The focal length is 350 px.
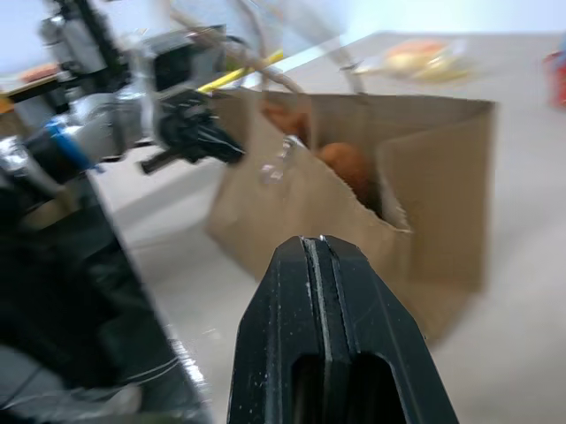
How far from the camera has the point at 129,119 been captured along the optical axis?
12.49 inches

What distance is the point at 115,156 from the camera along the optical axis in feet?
1.117

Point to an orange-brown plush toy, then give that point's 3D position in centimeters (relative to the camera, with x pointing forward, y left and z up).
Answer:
[346,164], at (23.8, -4.6, 3.2)

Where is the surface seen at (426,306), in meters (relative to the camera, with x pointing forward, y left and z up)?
(0.227, -0.097, -0.062)

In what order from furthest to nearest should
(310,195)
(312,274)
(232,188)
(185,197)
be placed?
(185,197) > (232,188) > (310,195) > (312,274)

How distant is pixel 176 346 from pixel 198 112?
19.7 centimetres

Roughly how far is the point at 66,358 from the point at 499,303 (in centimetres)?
99.9

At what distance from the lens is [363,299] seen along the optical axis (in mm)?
66

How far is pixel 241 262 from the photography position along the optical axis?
1.061 ft

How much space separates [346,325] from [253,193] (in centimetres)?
23.0

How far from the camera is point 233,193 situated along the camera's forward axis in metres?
0.310

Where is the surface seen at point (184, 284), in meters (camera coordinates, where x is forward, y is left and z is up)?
(0.333, 0.089, -0.069)

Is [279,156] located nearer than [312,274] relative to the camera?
No

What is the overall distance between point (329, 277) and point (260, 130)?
213mm

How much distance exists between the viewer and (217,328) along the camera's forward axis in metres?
0.282

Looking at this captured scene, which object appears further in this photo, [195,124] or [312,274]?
[195,124]

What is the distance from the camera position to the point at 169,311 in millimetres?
310

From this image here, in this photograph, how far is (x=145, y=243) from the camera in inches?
15.85
